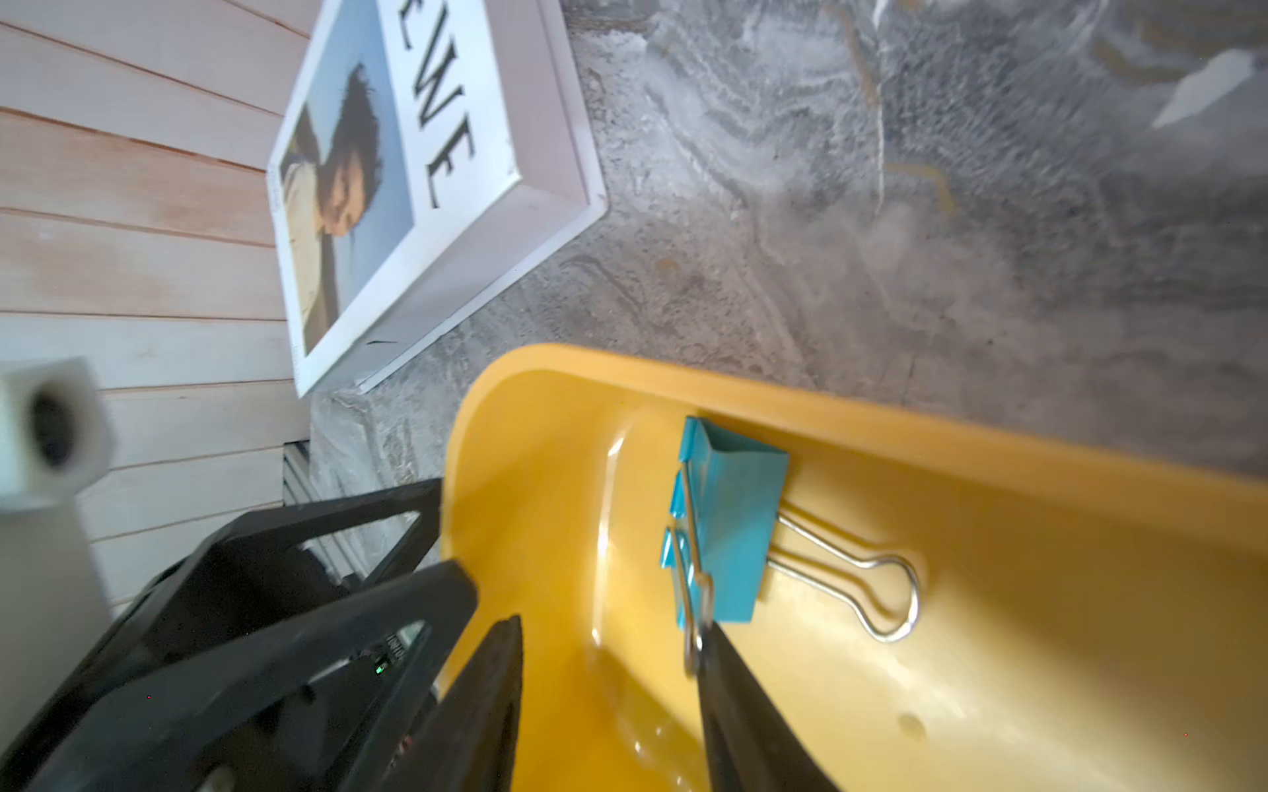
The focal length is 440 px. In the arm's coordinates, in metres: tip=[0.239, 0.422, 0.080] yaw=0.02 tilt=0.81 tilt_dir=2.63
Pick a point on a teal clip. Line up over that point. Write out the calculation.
Teal clip: at (738, 520)
Where the gripper would land: (702, 578)
Gap right in the picture: about 0.008 m
Gap up in the picture: about 0.017 m
Picture right, in the arm's axes = (cos(yaw), sin(yaw)) = (cos(0.02), sin(0.02)) = (1.000, 0.020)
Picture up, in the arm's axes = (-sin(yaw), cos(yaw)) = (-0.020, 1.000)
Move = gap right * picture right + gap up * picture up = 0.008 * (1.000, 0.020) + 0.017 * (-0.020, 1.000) = (0.008, 0.017) m
Goal = tip + move = (0.239, 0.422) + (0.008, 0.017) = (0.247, 0.439) m
Length of the move = sqrt(0.008^2 + 0.017^2) = 0.019 m
Lined up before the move (within 0.02 m)? 0.019 < 0.02, so yes
